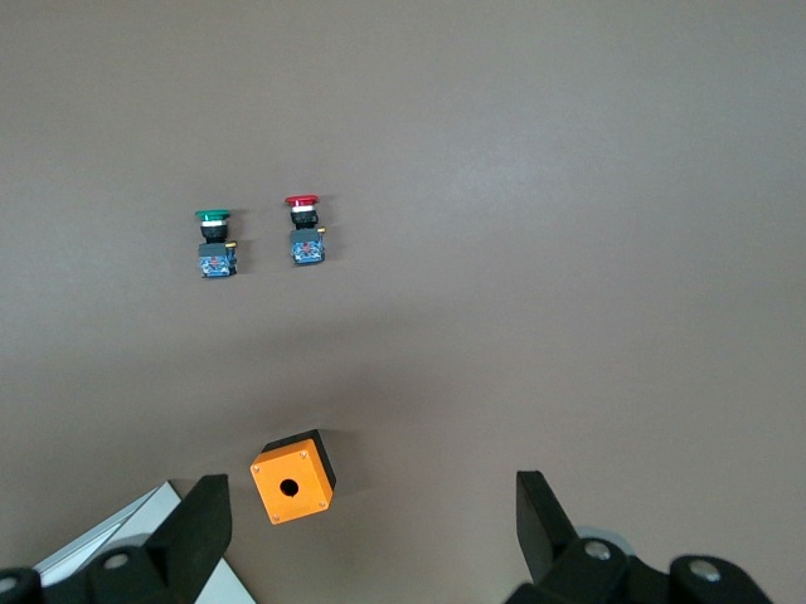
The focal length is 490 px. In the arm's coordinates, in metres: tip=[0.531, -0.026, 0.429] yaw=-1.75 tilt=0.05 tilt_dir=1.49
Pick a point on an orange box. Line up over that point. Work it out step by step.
Orange box: pixel (292, 472)
Spot straight below the gripper: (412, 309)
Error right in the picture ≈ -0.138 m
Error up in the picture ≈ -0.181 m
Picture right, in the arm's axes = (cos(yaw), sin(yaw)) = (cos(-1.75), sin(-1.75)) = (-0.178, -0.984)
Picture up, in the arm's axes = (-sin(yaw), cos(yaw)) = (0.984, -0.178)
Move = error right × picture right + error up × picture up = -0.138 × (-0.178, -0.984) + (-0.181) × (0.984, -0.178) = (-0.154, 0.168) m
New position = tip + move = (0.531, -0.026) + (-0.154, 0.168) = (0.377, 0.142) m
Length of the move = √((-0.154)² + 0.168²) = 0.228 m
Lined up to begin with (within 0.02 m)? 0.228 ≥ 0.02, so no
